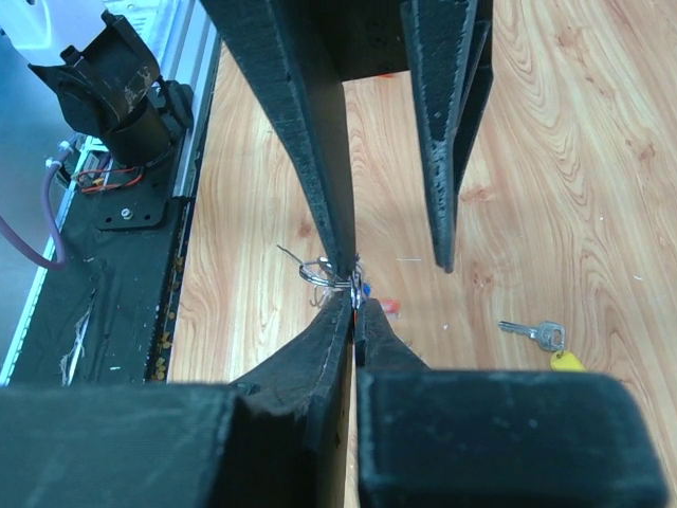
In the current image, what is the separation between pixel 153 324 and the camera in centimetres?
41.7

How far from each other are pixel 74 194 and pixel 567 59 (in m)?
0.57

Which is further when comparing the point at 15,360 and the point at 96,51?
the point at 15,360

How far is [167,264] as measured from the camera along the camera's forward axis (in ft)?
1.47

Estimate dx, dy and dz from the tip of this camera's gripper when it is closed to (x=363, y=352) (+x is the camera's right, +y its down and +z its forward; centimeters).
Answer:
(-0.1, 0.3, -5.5)

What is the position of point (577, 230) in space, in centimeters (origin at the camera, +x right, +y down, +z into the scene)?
(22.1, -2.2, 40.2)

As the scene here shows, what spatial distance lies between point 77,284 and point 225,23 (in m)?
0.40

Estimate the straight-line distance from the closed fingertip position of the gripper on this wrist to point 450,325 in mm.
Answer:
249

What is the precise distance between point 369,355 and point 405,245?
13.15 inches

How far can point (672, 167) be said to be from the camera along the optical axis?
1.376 ft

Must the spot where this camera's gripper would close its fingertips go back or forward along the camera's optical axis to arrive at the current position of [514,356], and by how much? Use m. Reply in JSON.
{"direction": "forward", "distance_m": 0.208}

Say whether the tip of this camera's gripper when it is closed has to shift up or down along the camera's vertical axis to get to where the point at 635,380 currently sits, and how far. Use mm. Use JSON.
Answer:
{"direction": "down", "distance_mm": 82}

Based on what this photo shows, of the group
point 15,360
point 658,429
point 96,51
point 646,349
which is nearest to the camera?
point 658,429

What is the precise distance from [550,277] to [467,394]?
39.4 centimetres

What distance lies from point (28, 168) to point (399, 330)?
450 millimetres

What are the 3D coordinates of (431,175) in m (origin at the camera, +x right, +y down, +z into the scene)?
(0.026, -0.022, 0.124)

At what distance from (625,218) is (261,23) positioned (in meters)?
0.41

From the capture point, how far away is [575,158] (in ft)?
1.45

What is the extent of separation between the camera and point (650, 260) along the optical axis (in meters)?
0.38

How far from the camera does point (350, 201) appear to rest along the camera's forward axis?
156 mm

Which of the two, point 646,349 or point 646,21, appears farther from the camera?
point 646,21

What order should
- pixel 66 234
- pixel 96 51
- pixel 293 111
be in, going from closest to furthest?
pixel 293 111 < pixel 96 51 < pixel 66 234

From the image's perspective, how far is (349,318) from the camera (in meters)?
0.12

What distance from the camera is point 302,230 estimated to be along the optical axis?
444 mm

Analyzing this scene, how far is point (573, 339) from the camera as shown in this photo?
0.36 m

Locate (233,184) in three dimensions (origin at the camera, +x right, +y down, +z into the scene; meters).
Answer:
(-0.108, -0.072, 0.483)
